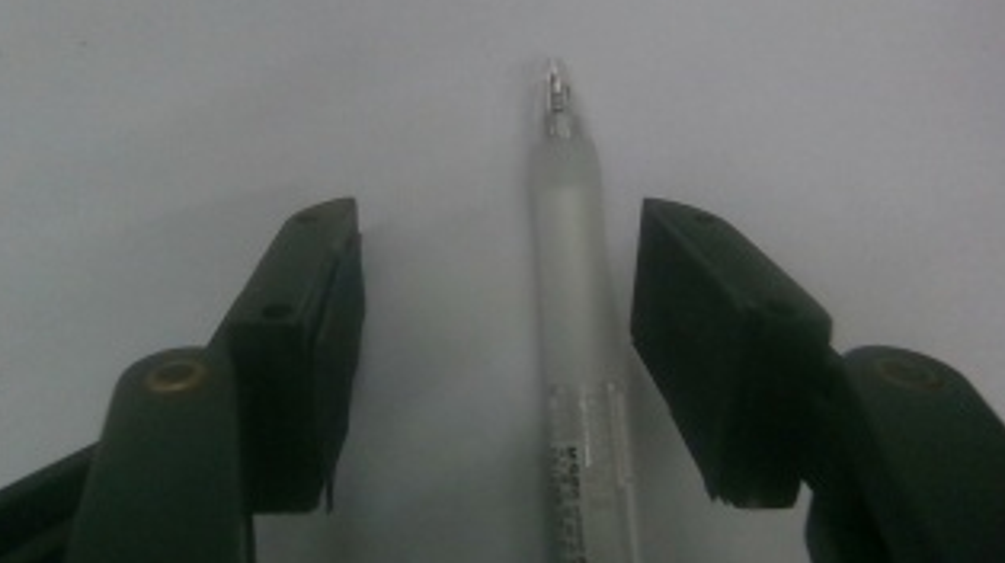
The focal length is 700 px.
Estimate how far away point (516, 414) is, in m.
0.108
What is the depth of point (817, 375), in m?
0.068
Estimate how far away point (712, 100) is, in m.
0.126
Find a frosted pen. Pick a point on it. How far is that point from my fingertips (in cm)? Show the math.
Where the fingertips would meet: at (491, 257), depth ≈ 11.4 cm
Frosted pen: at (580, 324), depth ≈ 10.6 cm
Forward = object depth - fingertip depth = 10.6 - 11.4 = -0.8 cm
Right of the fingertips ≈ 1.3 cm
Down from the fingertips ≈ 1.0 cm
Straight-line distance = √(forward² + right² + down²) = √((-0.8)² + 1.3² + 1.0²) = 1.8 cm
